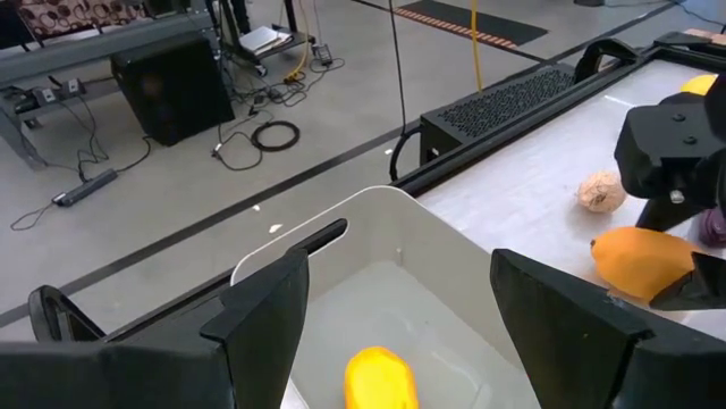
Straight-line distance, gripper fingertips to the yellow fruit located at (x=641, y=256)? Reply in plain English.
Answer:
My estimate: 21.5cm.
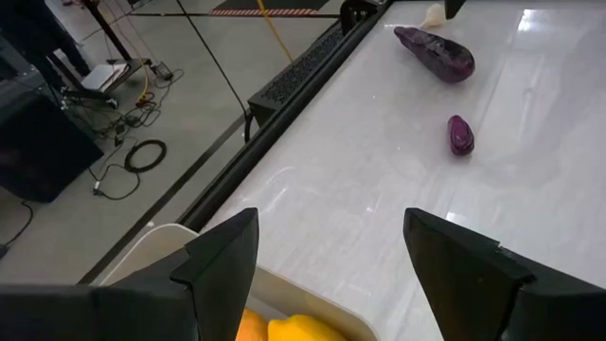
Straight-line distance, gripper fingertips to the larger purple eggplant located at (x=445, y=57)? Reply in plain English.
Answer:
My estimate: 35.8cm.
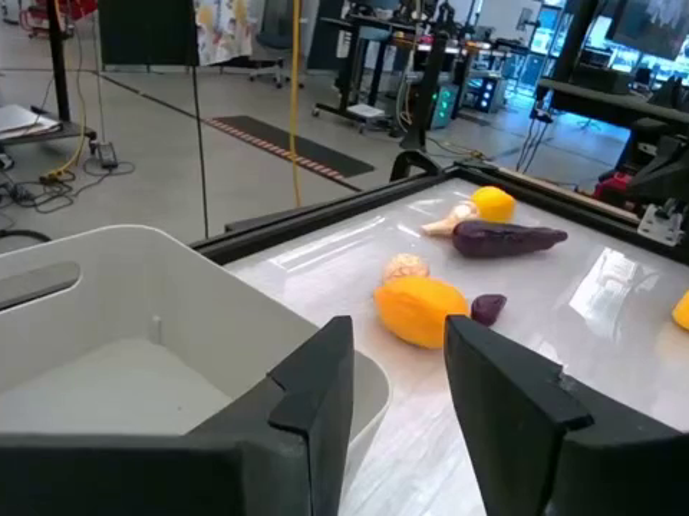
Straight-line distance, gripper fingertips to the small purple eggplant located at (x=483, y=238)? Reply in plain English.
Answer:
My estimate: 41.6cm.
